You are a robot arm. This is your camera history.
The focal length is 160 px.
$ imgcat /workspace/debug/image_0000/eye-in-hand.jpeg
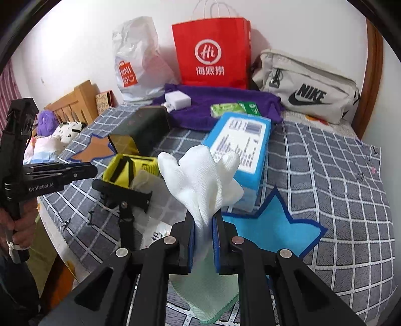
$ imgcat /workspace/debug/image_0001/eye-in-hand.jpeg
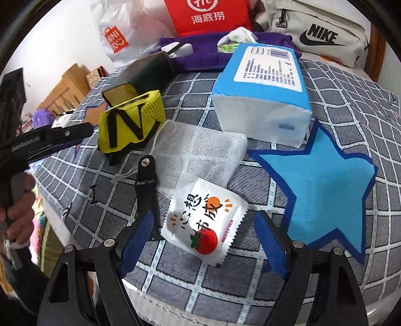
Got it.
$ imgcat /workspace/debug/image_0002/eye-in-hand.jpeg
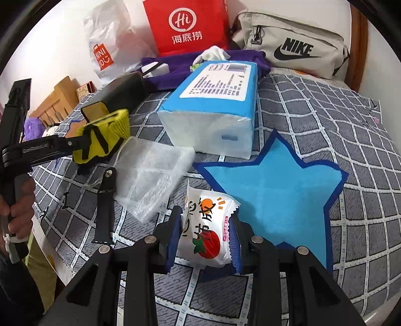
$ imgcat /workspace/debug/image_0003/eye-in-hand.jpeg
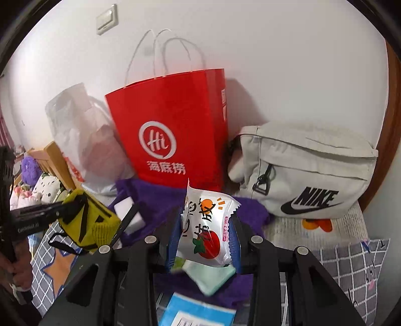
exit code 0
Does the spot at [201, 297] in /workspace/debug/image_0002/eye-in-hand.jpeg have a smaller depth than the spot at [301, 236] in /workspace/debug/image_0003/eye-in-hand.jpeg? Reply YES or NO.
YES
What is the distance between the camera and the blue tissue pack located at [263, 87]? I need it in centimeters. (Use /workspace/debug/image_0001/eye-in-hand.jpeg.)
11.3 cm
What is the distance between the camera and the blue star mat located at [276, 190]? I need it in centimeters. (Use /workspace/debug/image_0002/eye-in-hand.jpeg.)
12.3 cm
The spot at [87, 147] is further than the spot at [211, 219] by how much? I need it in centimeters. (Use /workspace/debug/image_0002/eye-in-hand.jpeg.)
7.5 cm
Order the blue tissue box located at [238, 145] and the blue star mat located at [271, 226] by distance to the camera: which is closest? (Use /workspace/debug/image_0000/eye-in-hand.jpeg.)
the blue star mat
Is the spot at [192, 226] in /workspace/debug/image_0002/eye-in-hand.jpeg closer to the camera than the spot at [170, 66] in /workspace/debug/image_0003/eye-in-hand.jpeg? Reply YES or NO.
YES
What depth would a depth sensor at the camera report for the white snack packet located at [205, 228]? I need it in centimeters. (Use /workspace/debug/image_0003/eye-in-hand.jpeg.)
10.3 cm
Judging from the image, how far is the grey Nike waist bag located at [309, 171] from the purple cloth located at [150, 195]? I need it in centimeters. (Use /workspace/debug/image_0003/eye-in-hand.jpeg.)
35.2 cm
